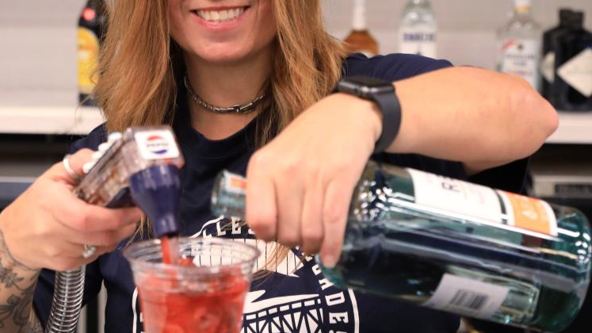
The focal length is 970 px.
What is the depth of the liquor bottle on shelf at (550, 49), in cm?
233.0
